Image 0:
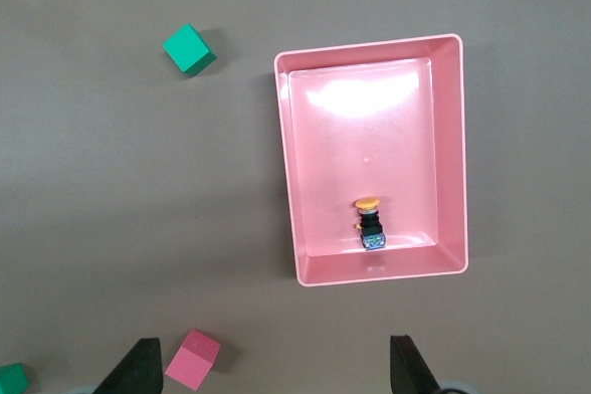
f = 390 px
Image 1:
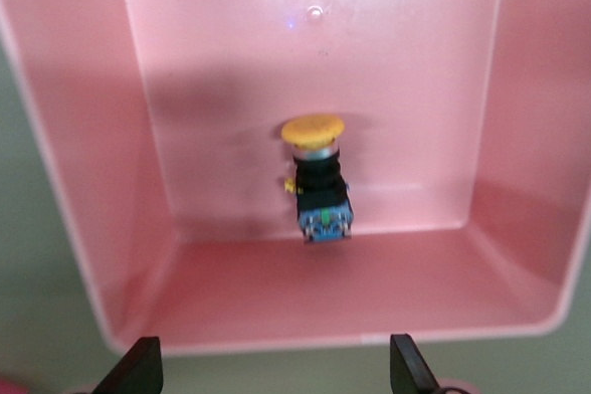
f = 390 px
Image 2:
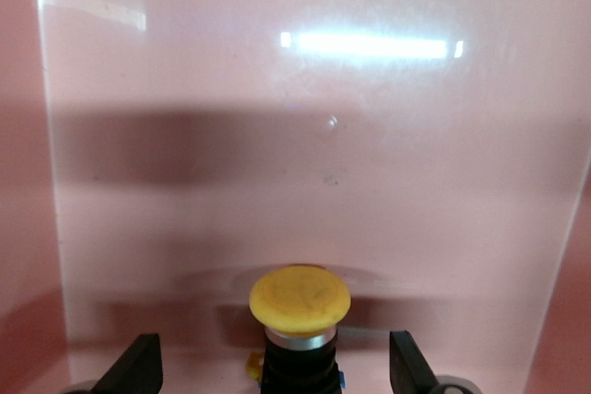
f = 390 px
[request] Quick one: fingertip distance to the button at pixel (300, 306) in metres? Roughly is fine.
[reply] 0.03m
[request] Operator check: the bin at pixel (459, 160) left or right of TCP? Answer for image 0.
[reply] right
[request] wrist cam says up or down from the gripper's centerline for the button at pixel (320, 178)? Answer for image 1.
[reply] up
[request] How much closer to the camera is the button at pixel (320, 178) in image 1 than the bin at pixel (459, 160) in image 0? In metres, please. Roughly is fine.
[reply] 0.29m
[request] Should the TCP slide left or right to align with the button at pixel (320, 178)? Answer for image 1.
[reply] right
